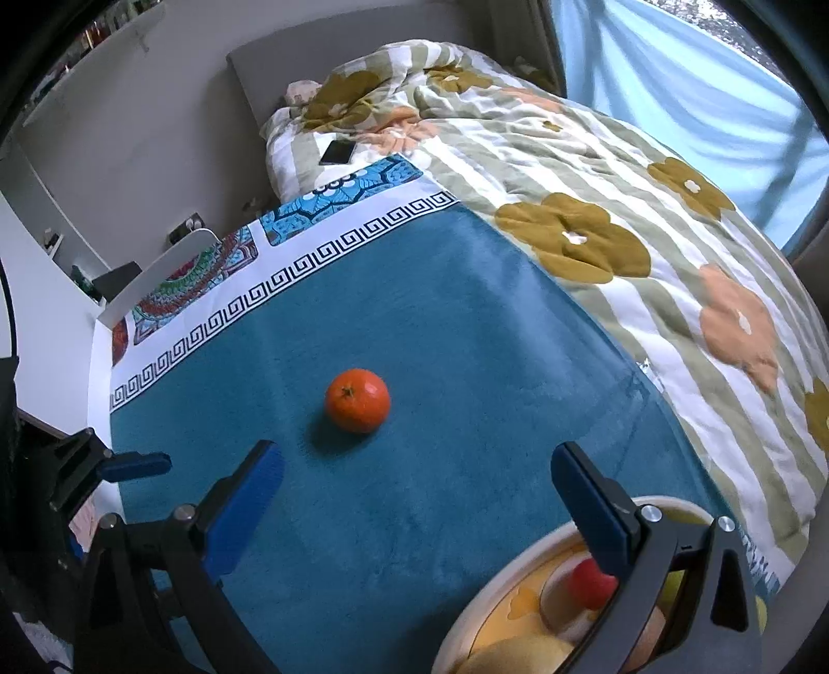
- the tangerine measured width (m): 0.037
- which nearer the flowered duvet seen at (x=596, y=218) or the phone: flowered duvet
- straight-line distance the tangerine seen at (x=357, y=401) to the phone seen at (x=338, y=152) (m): 0.802
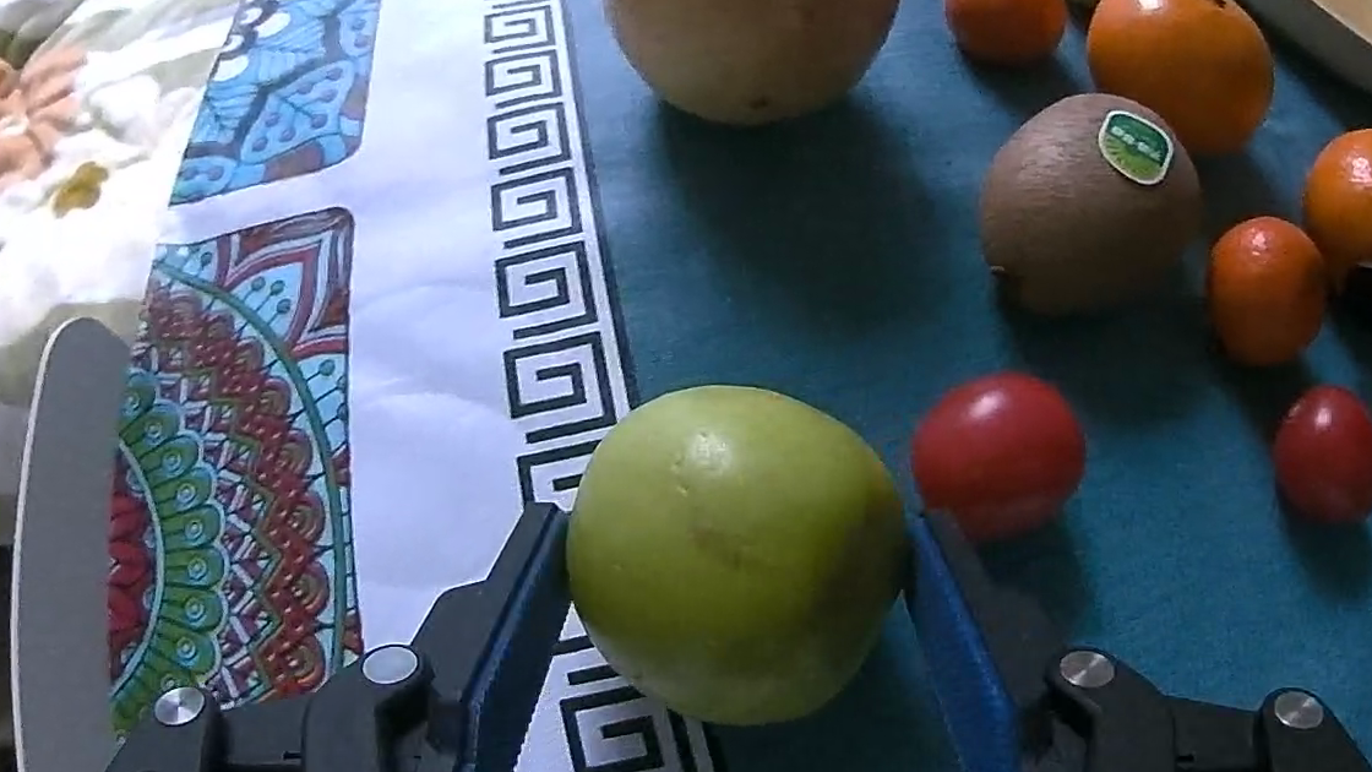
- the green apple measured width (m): 0.048
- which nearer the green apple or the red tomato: green apple
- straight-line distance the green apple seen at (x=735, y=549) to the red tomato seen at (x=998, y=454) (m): 0.056
